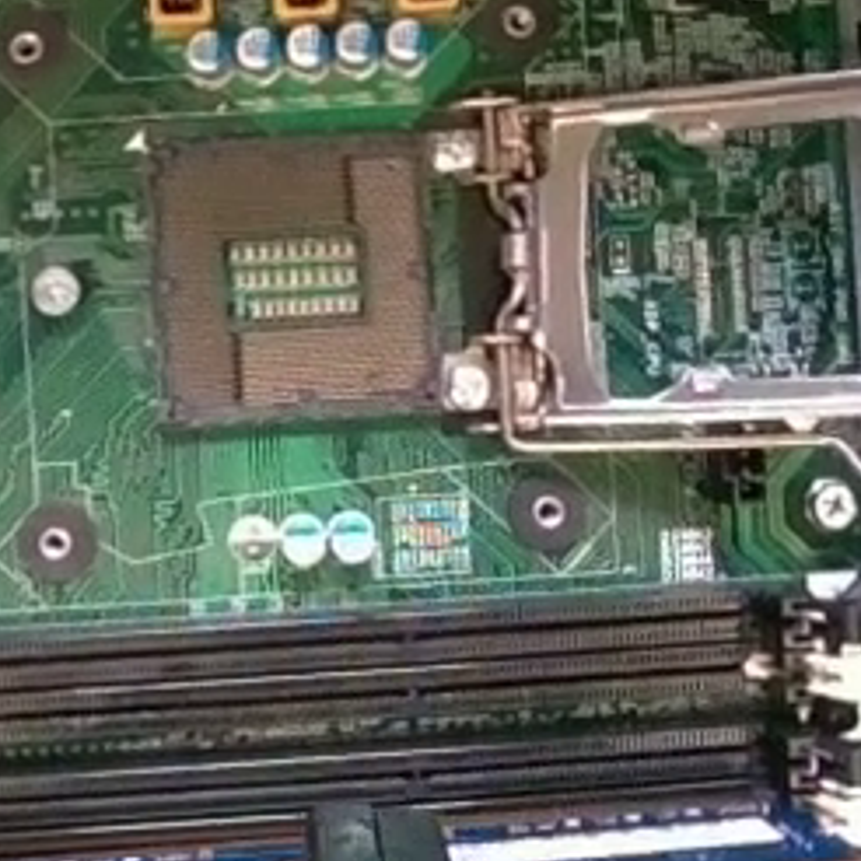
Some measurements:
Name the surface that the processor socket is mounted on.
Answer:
A computer circuit board
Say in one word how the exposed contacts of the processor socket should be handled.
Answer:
Gently
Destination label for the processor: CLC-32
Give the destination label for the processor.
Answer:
CLC-32
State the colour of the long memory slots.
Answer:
The long memory slots are black.
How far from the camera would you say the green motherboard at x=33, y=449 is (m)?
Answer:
0.210 m
